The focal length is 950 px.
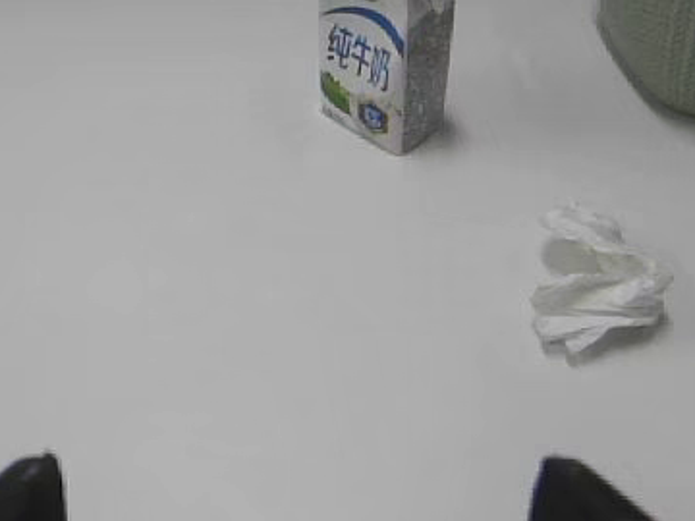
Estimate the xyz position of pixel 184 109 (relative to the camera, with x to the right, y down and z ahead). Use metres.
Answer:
(-0.096, -0.089, 0.555)

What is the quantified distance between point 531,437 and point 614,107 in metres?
0.230

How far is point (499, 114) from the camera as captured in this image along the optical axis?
542 millimetres

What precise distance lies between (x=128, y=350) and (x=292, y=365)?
76 mm

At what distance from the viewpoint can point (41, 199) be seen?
1.641 ft

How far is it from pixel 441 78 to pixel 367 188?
0.230 feet

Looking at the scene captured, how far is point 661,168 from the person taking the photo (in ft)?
1.659

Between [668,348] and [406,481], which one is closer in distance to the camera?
[406,481]

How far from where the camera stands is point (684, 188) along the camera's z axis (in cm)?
49.5

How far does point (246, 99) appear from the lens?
559 mm

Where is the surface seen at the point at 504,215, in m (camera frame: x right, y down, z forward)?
(0.078, -0.023, 0.484)

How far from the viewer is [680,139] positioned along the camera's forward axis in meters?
0.522

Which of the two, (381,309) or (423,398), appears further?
(381,309)

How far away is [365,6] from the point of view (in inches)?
18.51

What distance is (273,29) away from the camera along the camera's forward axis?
0.611 m

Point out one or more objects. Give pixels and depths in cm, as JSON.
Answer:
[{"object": "milk carton", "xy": [389, 37], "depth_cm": 46.9}]

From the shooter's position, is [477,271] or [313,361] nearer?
[313,361]

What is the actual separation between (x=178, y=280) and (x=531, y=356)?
0.169 m
